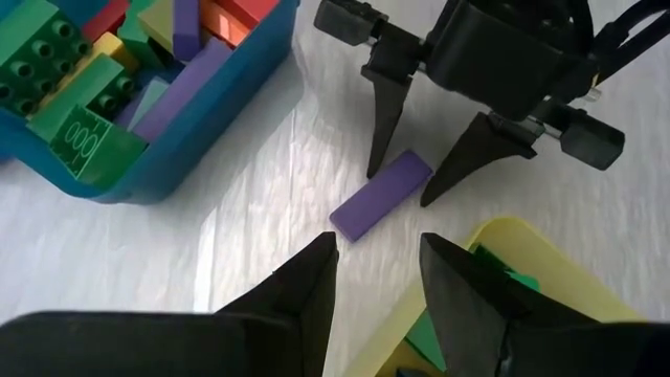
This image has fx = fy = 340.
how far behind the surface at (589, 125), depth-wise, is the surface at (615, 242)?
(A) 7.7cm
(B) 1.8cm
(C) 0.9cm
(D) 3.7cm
(A)
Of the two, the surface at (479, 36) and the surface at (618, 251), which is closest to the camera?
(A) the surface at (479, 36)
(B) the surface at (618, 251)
(A)
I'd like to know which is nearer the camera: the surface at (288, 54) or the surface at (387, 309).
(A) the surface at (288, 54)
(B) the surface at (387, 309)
(B)
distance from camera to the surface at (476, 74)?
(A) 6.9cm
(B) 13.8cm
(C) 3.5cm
(B)
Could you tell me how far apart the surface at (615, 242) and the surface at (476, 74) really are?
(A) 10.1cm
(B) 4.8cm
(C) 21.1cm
(C)
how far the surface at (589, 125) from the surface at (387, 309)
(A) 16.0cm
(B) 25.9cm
(A)
